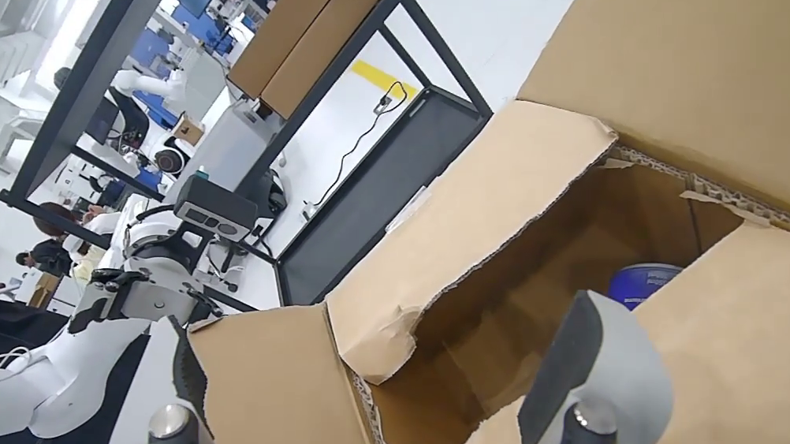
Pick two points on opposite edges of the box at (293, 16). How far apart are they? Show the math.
True size ≈ 6.4 cm
Edges: (277, 4), (308, 27)
Size in the image = √((308 − 277)² + (27 − 4)²) = 39 px
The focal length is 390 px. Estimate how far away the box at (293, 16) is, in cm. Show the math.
Depth = focal length × true size / size in the image = 390 × 6.4 / 39 = 64.0 cm
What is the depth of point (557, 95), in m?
0.264
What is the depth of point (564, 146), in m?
0.236
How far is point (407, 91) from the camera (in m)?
1.741
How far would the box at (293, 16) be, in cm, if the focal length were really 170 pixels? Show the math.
Depth = focal length × true size / size in the image = 170 × 6.4 / 39 = 27.9 cm
